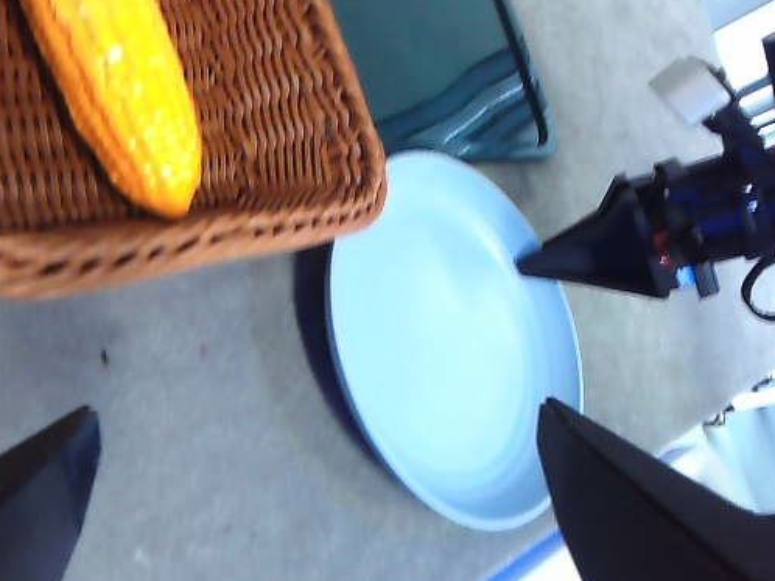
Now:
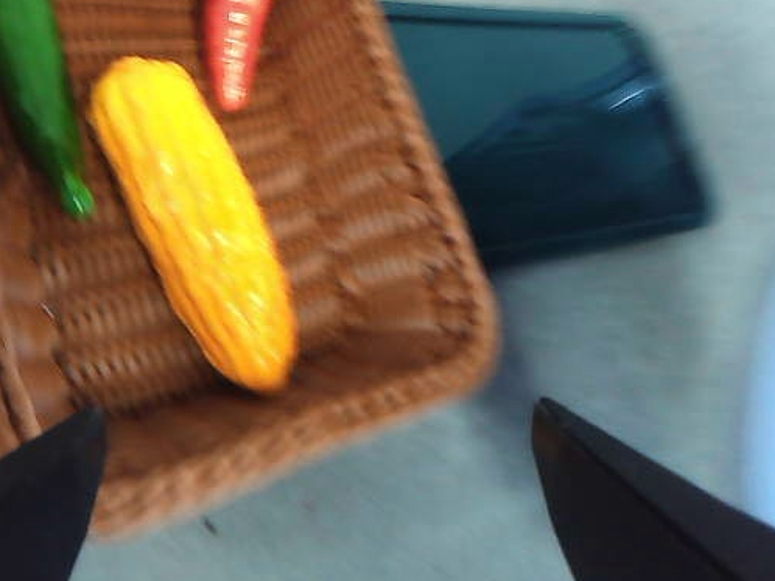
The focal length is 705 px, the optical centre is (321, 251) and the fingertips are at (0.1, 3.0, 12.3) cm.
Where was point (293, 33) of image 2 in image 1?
out of view
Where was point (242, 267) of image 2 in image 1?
[155, 82]
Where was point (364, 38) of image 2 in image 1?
out of view
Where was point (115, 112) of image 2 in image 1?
out of view
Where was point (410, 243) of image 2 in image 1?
[310, 103]
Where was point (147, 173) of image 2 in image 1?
out of view
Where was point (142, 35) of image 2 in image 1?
out of view
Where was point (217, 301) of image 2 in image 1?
[127, 114]
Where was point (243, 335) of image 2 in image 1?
[155, 149]
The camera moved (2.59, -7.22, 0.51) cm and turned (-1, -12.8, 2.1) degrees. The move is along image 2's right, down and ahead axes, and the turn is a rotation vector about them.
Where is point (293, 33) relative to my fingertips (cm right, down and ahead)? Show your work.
In image 1: out of view, so can't triangulate
Depth by eye ≈ 34.5 cm
Right of the camera = (x - centre x) · depth / focal length = (293 - 321) · 34.5 / 705 = -1.4 cm
Down from the camera = (y - centre y) · depth / focal length = (33 - 251) · 34.5 / 705 = -10.7 cm
From the fingertips = (right, down, depth) - fingertips = (-1.4, -10.7, 34.5) - (0.1, 3.0, 12.3) = (-1.5, -13.7, 22.2) cm
Between the fingers? no
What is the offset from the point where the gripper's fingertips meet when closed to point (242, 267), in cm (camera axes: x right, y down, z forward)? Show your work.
In image 1: (155, 82)
Lens distortion: small
With the camera's turn undone = (155, 82) rotated by (1, 12.8, -2.1) degrees = (309, 77)
Disparity in y = 77 - 267 = -190 px
Pixels from centre = 77 - 251 = -174 px
Depth = (focal length · move down - pixels from centre · move ahead) / disparity = (705 · (-7.22) - (-174) · 0.51) / (-190) = (-5090.1 - (-88.74)) / (-190) = -5001.36 / (-190) = 26.3 cm
Right of the camera = (x - centre x) · depth / focal length = (242 - 321) · 26.3 / 705 = -2.9 cm
Down from the camera = (y - centre y) · depth / focal length = (267 - 251) · 26.3 / 705 = 0.6 cm
From the fingertips = (right, down, depth) - fingertips = (-2.9, 0.6, 26.3) - (0.1, 3.0, 12.3) = (-3.0, -2.4, 14.0) cm
Between the fingers? no
